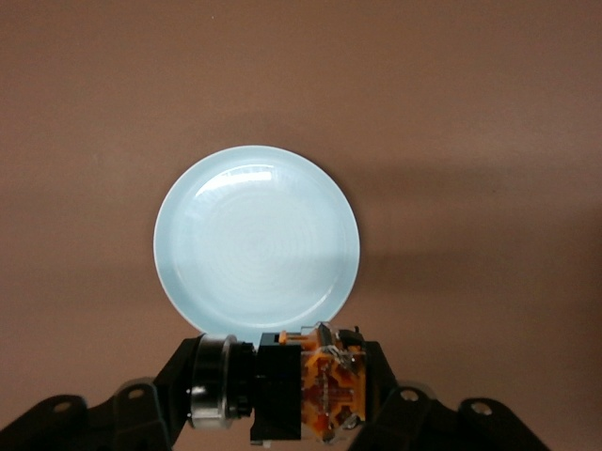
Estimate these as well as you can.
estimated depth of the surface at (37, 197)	34 centimeters
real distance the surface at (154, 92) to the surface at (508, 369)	42 centimeters
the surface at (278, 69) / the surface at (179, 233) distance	17 centimeters
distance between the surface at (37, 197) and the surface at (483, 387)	47 centimeters
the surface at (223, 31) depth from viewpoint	31 centimeters
